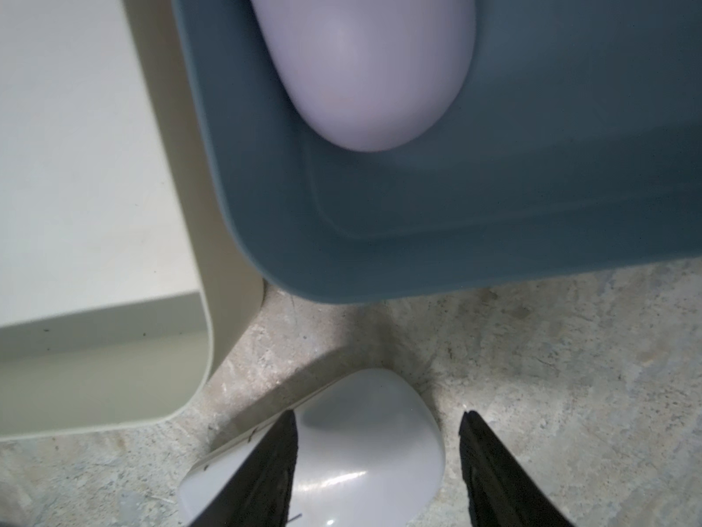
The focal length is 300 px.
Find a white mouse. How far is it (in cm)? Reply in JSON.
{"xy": [372, 61], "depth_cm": 7.8}
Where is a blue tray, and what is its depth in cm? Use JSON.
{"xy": [606, 150], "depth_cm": 9.6}
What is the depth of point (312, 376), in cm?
12.2
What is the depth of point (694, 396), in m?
0.109
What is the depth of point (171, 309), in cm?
12.1
